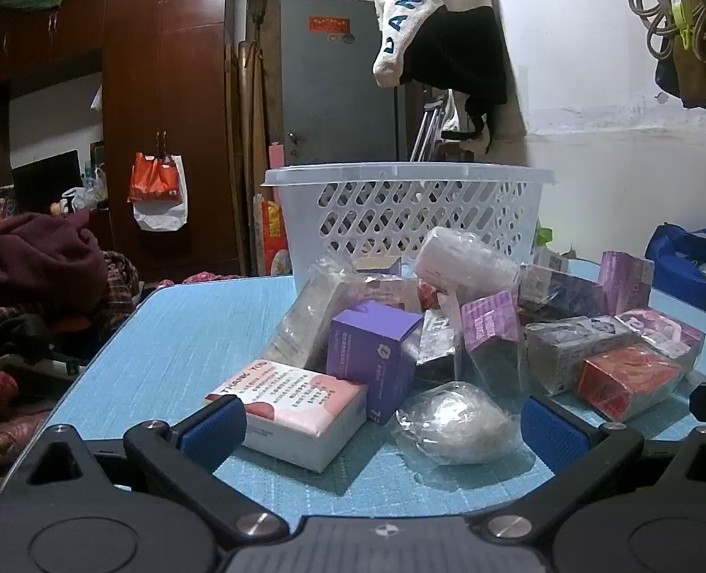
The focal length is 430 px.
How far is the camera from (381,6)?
5.168 feet

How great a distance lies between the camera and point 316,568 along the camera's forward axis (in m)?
0.05

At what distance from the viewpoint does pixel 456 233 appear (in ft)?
0.99

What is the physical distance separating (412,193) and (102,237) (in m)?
2.50

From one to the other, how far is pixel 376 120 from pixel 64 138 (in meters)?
2.25

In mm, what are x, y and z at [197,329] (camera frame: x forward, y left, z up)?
(360, 138, -37)

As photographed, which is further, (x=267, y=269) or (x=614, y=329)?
(x=267, y=269)

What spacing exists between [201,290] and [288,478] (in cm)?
33.2

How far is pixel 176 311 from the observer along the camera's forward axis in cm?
40.5

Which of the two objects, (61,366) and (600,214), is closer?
(61,366)

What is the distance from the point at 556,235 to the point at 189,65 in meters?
2.12

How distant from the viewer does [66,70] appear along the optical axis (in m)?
2.08

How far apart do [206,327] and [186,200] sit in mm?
2124

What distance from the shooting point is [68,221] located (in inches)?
34.07

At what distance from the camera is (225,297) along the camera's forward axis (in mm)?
443

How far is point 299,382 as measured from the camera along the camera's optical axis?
0.22 m

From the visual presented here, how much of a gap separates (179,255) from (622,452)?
2.55 metres

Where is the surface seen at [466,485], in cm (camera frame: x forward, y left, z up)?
(17.2, -5.1, -9.0)

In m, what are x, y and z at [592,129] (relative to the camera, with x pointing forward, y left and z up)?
(0.952, -0.629, 0.429)

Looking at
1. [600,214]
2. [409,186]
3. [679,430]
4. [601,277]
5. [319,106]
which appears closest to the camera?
[679,430]

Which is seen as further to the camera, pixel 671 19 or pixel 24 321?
pixel 24 321

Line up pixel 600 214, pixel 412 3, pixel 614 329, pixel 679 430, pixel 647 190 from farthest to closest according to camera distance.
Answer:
pixel 412 3
pixel 600 214
pixel 647 190
pixel 614 329
pixel 679 430

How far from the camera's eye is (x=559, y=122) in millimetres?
1091
